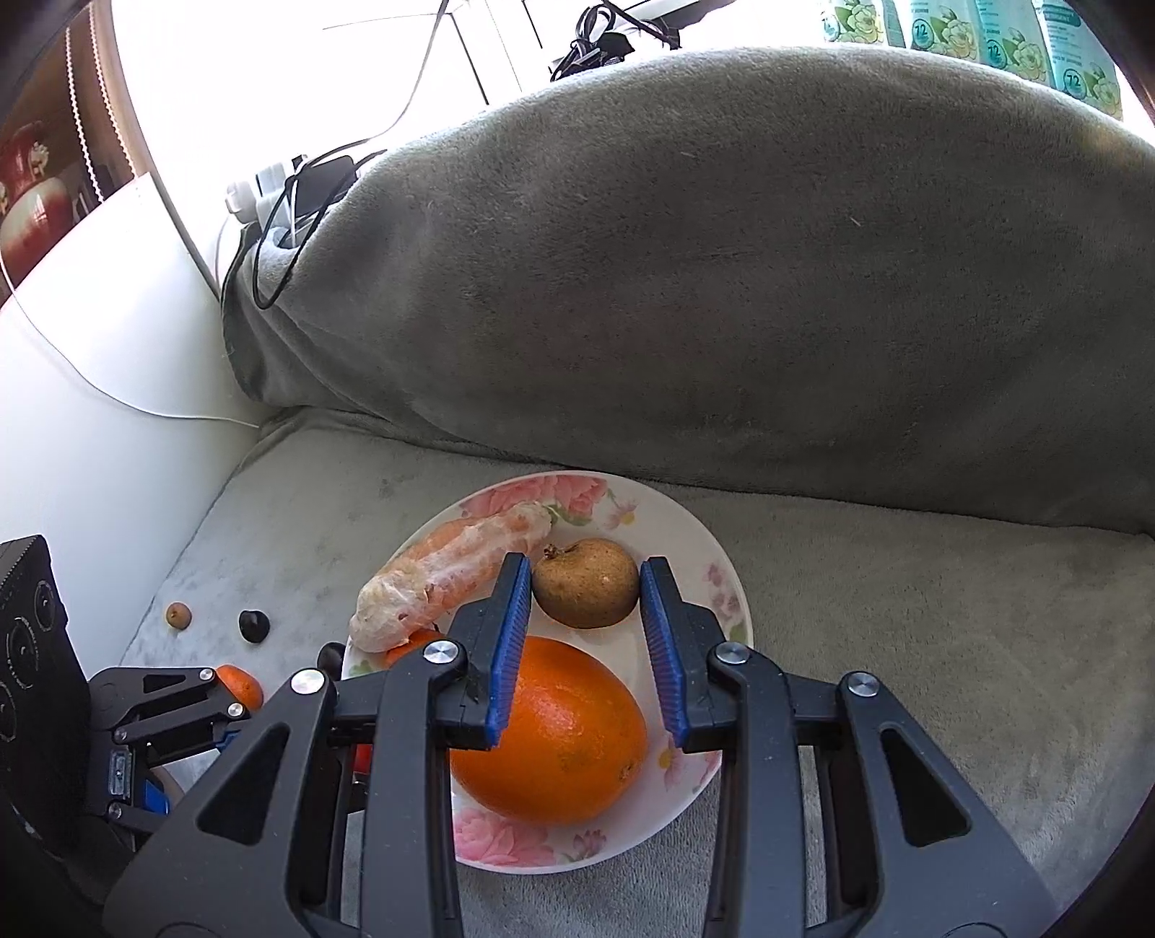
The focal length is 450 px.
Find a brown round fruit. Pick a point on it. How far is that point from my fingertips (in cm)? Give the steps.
Where the fingertips would meet: at (584, 578), depth ≈ 12.9 cm
Brown round fruit: at (587, 592), depth ≈ 11.1 cm
Forward = object depth − fingertip depth = 11.1 − 12.9 = -1.8 cm
Right of the fingertips ≈ 0.1 cm
Down from the fingertips ≈ -0.1 cm
Total distance = √(forward² + right² + down²) = √((-1.8)² + 0.1² + (-0.1)²) = 1.8 cm
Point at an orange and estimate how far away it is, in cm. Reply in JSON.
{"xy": [553, 729], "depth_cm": 10.4}
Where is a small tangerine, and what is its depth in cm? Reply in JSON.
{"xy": [242, 684], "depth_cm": 18.9}
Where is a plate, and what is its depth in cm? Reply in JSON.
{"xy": [730, 578], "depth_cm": 15.5}
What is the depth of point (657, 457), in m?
0.230
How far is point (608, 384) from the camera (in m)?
0.203
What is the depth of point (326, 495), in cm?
32.9
